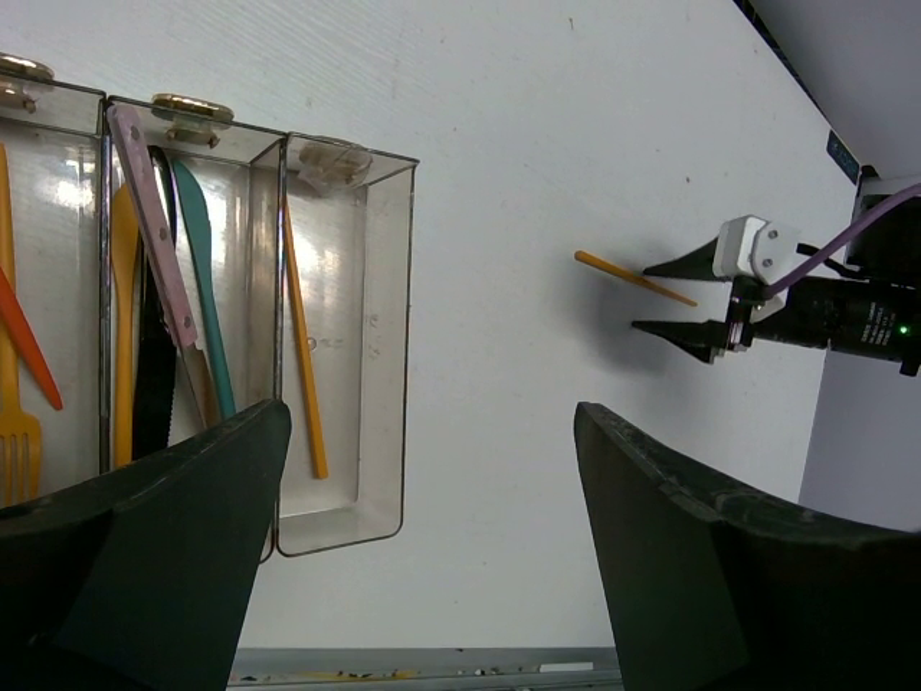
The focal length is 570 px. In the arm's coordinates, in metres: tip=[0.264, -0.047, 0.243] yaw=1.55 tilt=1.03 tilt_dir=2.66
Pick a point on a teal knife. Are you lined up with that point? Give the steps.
Teal knife: pixel (190, 193)
Where the gripper would land, going straight down: (215, 375)
Error right in the picture ~ -0.014 m
Error up in the picture ~ 0.104 m
Picture right, in the arm's axes = (cos(yaw), sin(yaw)) = (cos(1.55), sin(1.55)) = (0.021, 1.000)
Picture up, in the arm's axes = (-sin(yaw), cos(yaw)) = (-1.000, 0.021)
Move = error right * picture right + error up * picture up = -0.014 * (0.021, 1.000) + 0.104 * (-1.000, 0.021) = (-0.104, -0.012) m
New position = tip + move = (0.264, -0.047) + (-0.104, -0.012) = (0.160, -0.059) m
Length of the move = sqrt((-0.104)**2 + (-0.012)**2) = 0.105 m
Lined up (within 0.02 m)? 0.105 >= 0.02, so no
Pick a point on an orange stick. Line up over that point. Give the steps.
Orange stick: pixel (583, 258)
Where the gripper would land, going straight down: (215, 375)
Error right in the picture ~ 0.307 m
Error up in the picture ~ 0.094 m
Picture right, in the arm's axes = (cos(yaw), sin(yaw)) = (cos(1.55), sin(1.55)) = (0.021, 1.000)
Picture up, in the arm's axes = (-sin(yaw), cos(yaw)) = (-1.000, 0.021)
Move = error right * picture right + error up * picture up = 0.307 * (0.021, 1.000) + 0.094 * (-1.000, 0.021) = (-0.088, 0.309) m
New position = tip + move = (0.264, -0.047) + (-0.088, 0.309) = (0.176, 0.262) m
Length of the move = sqrt((-0.088)**2 + 0.309**2) = 0.321 m
Lined up already (within 0.02 m)? 0.321 >= 0.02, so no
